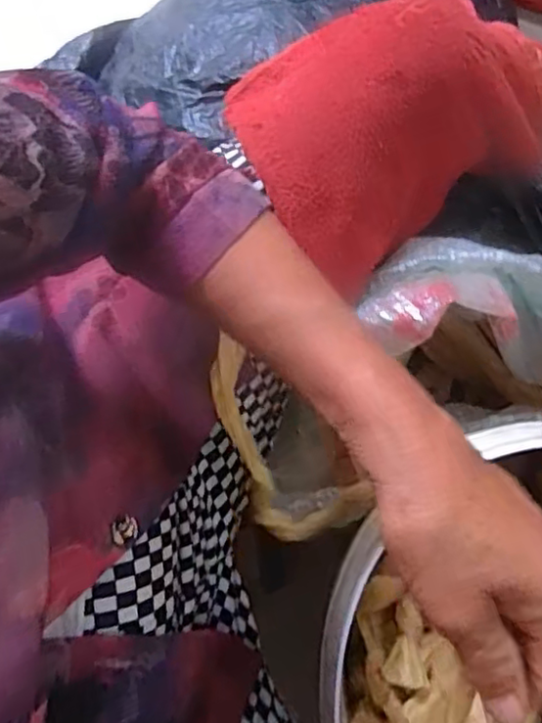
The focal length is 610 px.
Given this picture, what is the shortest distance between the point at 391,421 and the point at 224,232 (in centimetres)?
11.5

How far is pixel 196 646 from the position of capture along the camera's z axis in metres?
0.402

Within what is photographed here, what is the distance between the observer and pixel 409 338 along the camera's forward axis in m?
0.413

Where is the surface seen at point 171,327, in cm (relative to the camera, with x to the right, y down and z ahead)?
(-6.9, -2.8, 44.6)

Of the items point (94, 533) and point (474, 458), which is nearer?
point (474, 458)

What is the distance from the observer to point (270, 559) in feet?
2.217

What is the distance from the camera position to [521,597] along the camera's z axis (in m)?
0.256

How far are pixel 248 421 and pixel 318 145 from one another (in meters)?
0.208

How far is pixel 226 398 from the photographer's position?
1.460 ft

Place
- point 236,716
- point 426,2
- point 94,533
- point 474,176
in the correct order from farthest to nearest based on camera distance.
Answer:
point 474,176 → point 236,716 → point 426,2 → point 94,533

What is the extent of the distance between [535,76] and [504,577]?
1.363 feet

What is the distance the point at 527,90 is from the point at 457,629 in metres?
0.413

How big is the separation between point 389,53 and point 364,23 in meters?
0.047

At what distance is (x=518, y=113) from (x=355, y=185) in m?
0.166

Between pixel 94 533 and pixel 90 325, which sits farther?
pixel 90 325

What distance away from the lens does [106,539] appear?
0.335 meters

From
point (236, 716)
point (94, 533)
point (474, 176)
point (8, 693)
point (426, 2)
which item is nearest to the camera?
point (8, 693)

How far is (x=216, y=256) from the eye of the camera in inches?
11.36

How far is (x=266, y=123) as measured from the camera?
1.381 ft

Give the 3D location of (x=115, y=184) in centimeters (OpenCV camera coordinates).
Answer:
(-7.0, -8.1, 27.2)

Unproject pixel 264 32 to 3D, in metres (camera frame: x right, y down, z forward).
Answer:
(-0.007, -0.300, 0.511)

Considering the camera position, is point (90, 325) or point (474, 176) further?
point (474, 176)

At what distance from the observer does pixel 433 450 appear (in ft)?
0.858
